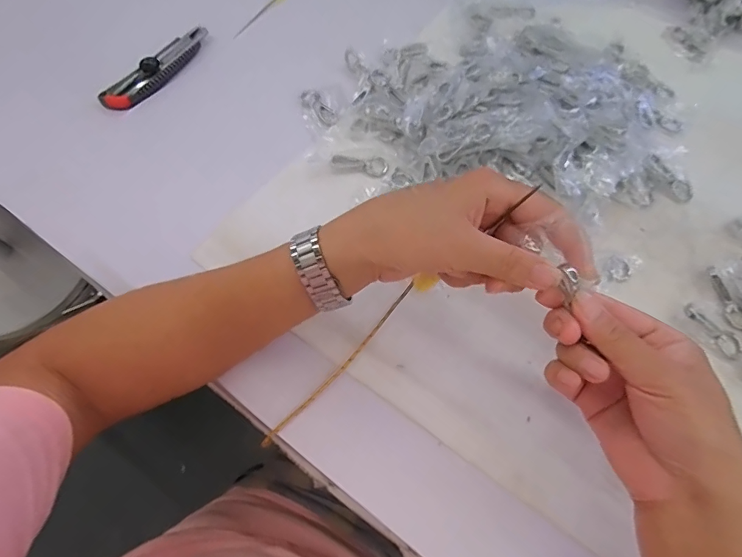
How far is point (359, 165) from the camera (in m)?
0.453
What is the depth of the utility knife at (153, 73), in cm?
51.4
